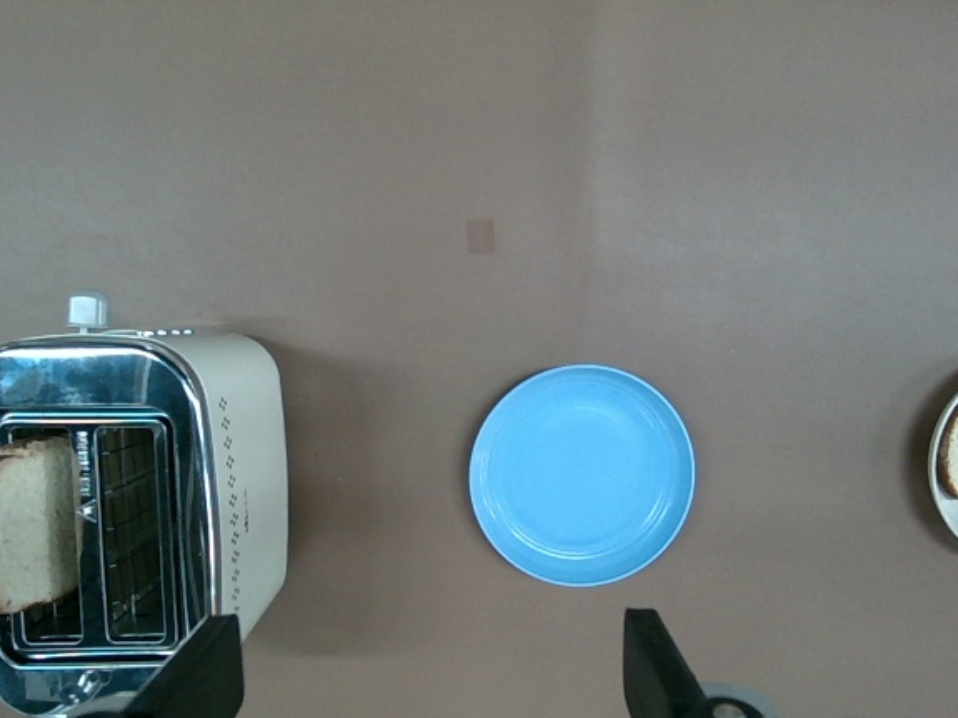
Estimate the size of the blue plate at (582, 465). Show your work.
True size ≈ 19.7 cm
Edge pixels: (470, 475), (693, 475)
Size in pixels = 693 − 470 = 223 px
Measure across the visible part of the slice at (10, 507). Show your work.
True size ≈ 9.7 cm
Edge pixels: (10, 445), (10, 612)
Size in pixels = 612 − 445 = 167 px
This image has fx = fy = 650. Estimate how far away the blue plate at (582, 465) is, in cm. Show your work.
Distance = focal length × true size ÷ size in pixels = 650 × 19.7 ÷ 223 = 57.4 cm
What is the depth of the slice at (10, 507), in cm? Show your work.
Distance = focal length × true size ÷ size in pixels = 650 × 9.7 ÷ 167 = 37.8 cm
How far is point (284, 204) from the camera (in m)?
0.555
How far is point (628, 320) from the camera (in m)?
0.572
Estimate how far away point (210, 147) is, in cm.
54.9
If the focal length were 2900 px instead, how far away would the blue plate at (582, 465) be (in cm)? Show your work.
Distance = focal length × true size ÷ size in pixels = 2900 × 19.7 ÷ 223 = 256.2 cm
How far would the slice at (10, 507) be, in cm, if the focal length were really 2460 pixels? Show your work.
Distance = focal length × true size ÷ size in pixels = 2460 × 9.7 ÷ 167 = 142.9 cm
